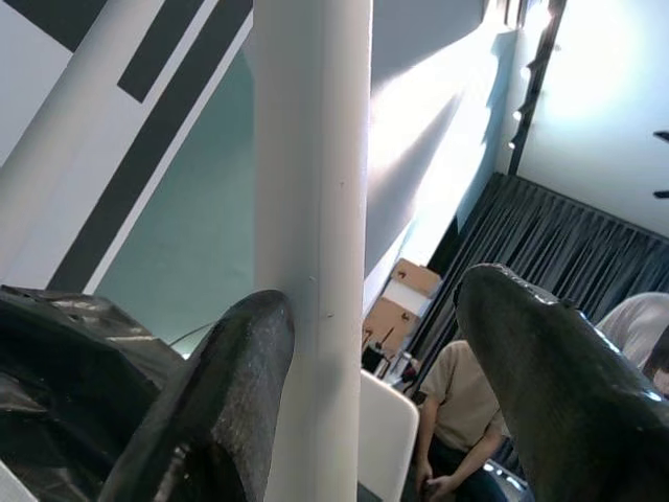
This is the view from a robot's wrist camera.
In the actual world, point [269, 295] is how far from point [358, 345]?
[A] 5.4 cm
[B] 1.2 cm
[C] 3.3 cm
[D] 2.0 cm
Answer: [C] 3.3 cm
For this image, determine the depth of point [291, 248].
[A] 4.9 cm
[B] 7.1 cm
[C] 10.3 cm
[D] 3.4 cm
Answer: [C] 10.3 cm
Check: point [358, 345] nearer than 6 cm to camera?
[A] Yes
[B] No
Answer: [B] No
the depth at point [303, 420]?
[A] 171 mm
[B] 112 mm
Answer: [B] 112 mm
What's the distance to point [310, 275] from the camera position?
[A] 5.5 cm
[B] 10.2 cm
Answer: [B] 10.2 cm
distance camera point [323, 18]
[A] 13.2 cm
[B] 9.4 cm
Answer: [B] 9.4 cm
